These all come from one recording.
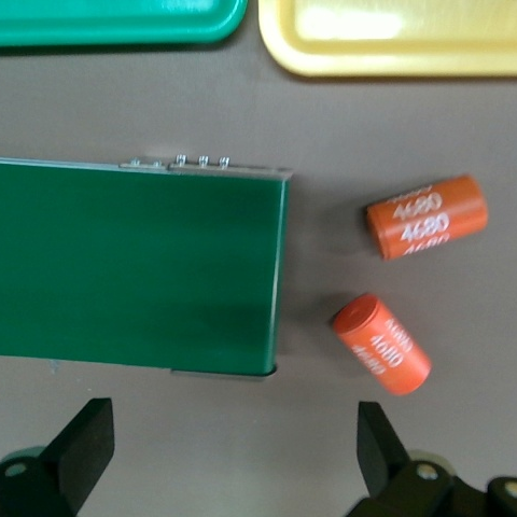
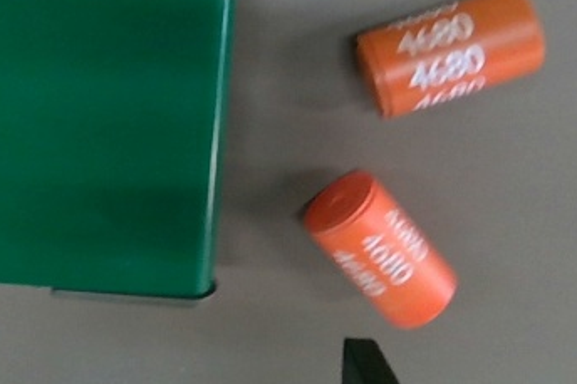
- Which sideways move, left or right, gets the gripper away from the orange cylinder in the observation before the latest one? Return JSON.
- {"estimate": "left"}
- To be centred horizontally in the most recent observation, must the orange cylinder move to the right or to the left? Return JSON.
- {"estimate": "left"}
